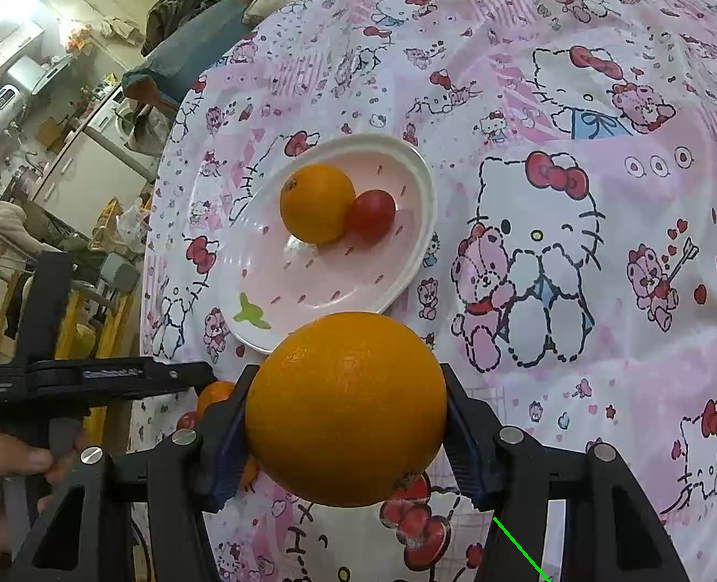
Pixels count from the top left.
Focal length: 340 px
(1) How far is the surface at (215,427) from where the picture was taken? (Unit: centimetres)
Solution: Around 7.9 cm.
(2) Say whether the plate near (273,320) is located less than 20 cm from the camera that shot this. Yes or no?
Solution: No.
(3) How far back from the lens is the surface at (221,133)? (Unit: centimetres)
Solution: Around 42.2 cm.
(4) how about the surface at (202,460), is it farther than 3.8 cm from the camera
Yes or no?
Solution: Yes.
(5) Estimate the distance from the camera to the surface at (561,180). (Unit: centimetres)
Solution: Around 17.3 cm.
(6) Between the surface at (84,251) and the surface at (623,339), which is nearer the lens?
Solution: The surface at (623,339).
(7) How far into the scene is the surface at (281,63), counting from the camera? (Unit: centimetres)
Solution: Around 43.9 cm.
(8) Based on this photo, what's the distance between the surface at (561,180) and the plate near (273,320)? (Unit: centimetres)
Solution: Around 22.6 cm.
